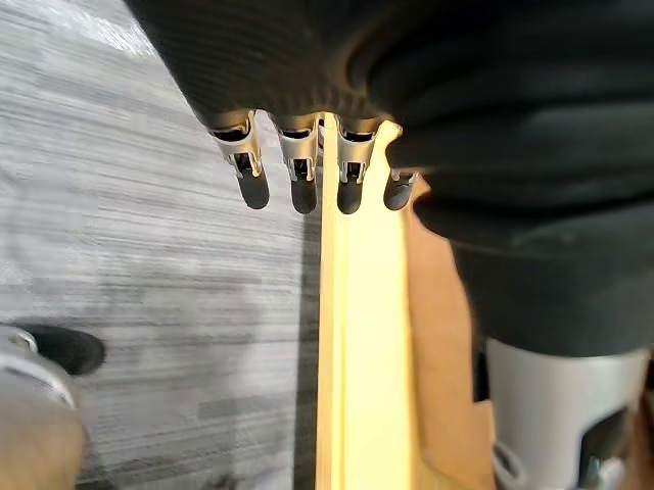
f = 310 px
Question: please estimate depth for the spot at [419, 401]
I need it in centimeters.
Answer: 50.4 centimetres

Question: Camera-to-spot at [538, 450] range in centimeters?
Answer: 6.0 centimetres

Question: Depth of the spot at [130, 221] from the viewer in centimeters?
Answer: 50.8 centimetres

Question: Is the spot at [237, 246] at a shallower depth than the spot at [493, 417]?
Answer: no

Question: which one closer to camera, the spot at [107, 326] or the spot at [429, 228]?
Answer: the spot at [429, 228]

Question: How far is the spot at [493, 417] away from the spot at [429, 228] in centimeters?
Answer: 4.4 centimetres

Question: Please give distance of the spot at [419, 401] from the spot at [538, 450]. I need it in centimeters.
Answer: 49.7 centimetres

